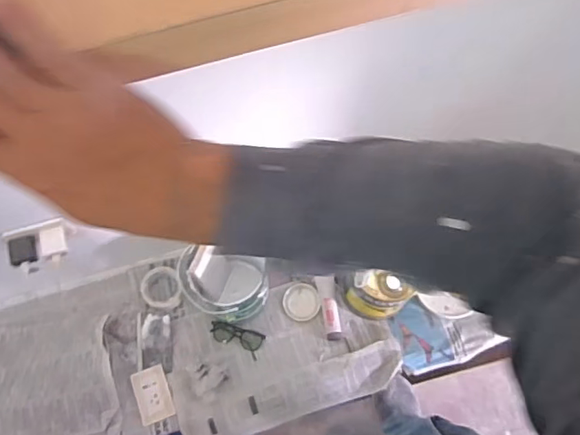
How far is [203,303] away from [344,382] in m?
0.40

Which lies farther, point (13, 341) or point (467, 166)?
point (13, 341)

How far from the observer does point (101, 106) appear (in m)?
0.28

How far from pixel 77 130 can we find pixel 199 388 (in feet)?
3.41

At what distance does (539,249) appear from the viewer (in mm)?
280

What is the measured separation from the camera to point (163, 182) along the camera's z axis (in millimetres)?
298

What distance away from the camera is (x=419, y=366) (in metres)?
1.31

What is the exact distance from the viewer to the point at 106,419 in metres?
1.23

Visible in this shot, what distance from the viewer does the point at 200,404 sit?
1.27 metres

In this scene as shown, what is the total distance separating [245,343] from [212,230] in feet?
3.42

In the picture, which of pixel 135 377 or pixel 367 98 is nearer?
pixel 367 98

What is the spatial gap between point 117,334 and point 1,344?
28.2 centimetres

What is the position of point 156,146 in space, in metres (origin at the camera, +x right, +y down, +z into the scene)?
(-0.074, -0.039, 0.295)

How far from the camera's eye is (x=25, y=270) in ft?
3.56

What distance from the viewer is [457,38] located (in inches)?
33.78

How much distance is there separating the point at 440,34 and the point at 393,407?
1003mm

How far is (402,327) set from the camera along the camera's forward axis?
4.317ft

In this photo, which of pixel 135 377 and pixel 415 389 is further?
pixel 415 389

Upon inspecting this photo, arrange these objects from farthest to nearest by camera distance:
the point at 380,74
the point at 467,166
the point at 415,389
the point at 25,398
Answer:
the point at 415,389 > the point at 25,398 > the point at 380,74 > the point at 467,166

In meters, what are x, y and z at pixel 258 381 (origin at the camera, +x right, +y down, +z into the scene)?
(-0.076, 0.391, 1.264)

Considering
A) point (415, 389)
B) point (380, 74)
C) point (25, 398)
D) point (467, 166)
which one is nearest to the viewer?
point (467, 166)

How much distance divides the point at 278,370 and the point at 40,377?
55.6 centimetres

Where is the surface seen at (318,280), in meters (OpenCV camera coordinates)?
(0.071, 0.158, 1.339)
